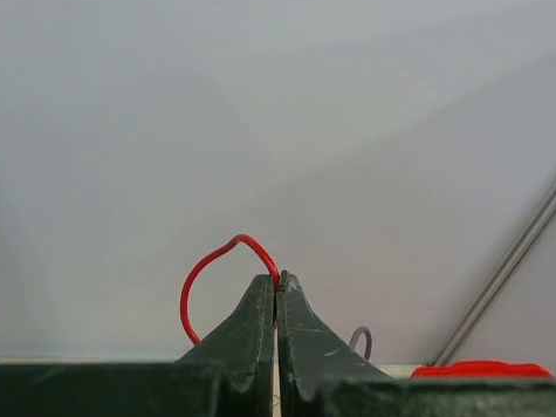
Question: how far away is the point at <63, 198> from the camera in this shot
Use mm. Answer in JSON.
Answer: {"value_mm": 634}

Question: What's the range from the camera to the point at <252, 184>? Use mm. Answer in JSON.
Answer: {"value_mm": 713}

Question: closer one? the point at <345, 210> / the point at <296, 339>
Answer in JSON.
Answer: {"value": "point at <296, 339>"}

